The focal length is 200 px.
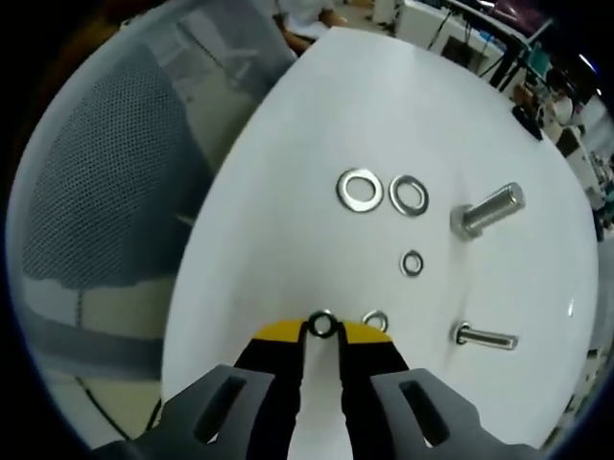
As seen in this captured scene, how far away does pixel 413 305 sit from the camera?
0.123 metres

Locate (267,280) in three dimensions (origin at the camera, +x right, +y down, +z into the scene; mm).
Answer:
(-30, 30, 129)

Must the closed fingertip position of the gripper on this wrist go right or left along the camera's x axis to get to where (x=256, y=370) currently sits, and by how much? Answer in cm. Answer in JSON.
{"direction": "left", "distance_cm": 2.5}

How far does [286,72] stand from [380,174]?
0.184m

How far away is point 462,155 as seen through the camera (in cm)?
15.8

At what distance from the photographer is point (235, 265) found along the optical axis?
132 mm

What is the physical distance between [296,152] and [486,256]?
0.619 feet

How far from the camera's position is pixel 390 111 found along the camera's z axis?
0.171 m

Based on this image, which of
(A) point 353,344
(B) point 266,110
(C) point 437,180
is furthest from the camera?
(B) point 266,110

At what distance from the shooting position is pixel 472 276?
12.7cm

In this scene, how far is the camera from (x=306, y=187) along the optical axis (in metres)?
0.147

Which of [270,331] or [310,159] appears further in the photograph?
[310,159]

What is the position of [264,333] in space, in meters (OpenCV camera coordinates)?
(-0.023, 0.047, 0.086)

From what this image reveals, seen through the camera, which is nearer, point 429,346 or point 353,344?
point 353,344

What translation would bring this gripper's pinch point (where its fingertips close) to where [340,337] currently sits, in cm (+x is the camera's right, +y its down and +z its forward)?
(1.0, -0.7, -2.9)

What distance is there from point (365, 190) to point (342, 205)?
22 mm

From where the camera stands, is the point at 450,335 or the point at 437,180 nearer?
the point at 450,335

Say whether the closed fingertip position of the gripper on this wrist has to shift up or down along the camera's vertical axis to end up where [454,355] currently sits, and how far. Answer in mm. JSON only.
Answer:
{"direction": "down", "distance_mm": 34}

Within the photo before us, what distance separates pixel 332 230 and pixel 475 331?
136 mm

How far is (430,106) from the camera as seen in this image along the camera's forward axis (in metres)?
0.177

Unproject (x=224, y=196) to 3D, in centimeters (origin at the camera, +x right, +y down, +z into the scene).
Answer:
(-6.8, -2.9, 14.6)

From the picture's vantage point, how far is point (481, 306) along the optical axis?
0.120m

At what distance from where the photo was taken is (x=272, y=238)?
0.448 ft

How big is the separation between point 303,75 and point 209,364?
0.997 ft

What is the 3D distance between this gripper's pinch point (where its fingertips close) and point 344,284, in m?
0.034

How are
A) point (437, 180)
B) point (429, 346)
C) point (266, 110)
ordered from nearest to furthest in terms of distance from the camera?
point (429, 346), point (437, 180), point (266, 110)

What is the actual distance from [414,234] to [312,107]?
148 millimetres
